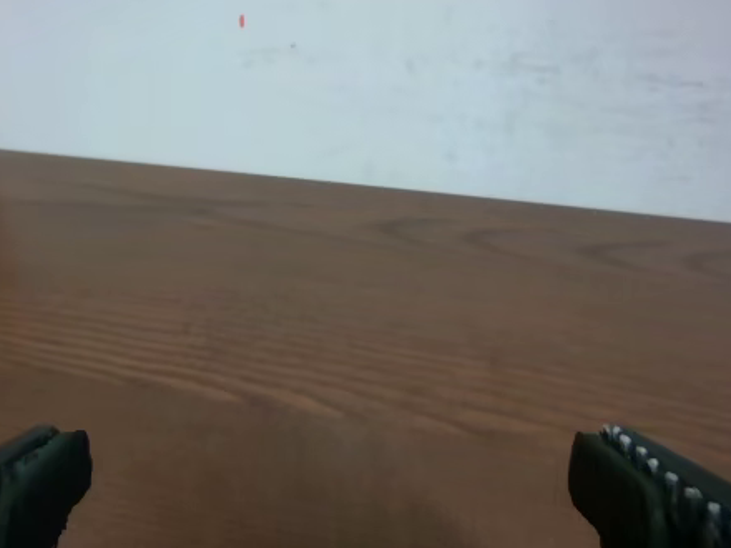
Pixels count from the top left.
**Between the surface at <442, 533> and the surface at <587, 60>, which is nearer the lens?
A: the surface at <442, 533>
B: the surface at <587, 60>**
A

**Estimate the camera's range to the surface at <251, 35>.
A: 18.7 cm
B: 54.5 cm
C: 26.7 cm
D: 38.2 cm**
B

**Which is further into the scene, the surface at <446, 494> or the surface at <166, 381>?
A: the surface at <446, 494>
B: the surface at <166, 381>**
B

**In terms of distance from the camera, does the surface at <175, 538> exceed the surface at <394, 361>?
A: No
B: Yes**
A

